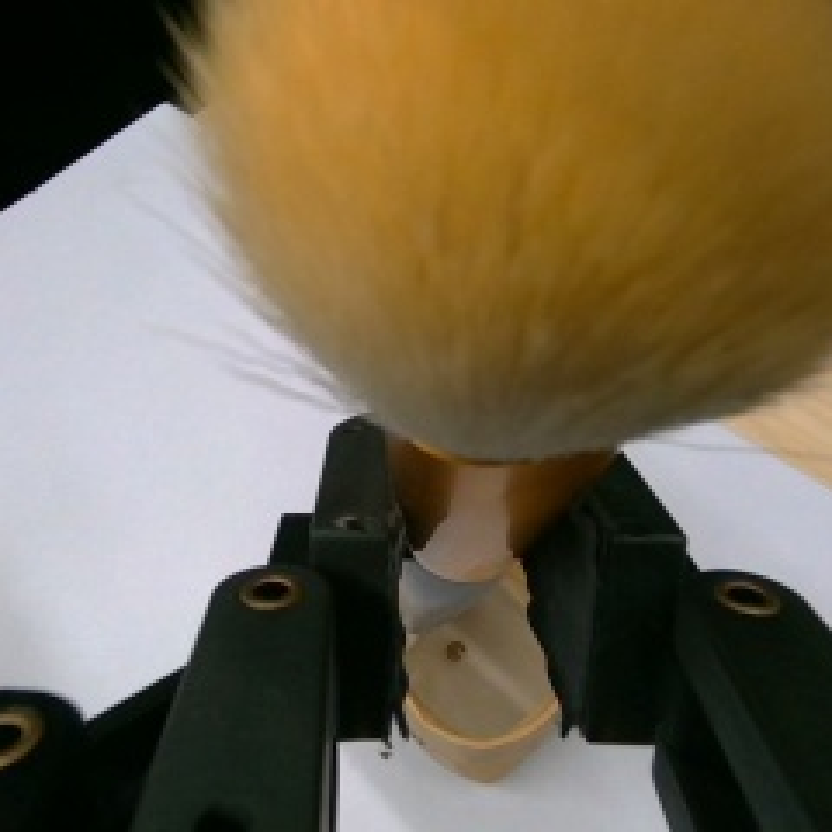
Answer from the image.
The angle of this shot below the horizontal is 57 degrees.
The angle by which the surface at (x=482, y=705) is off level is 4 degrees.
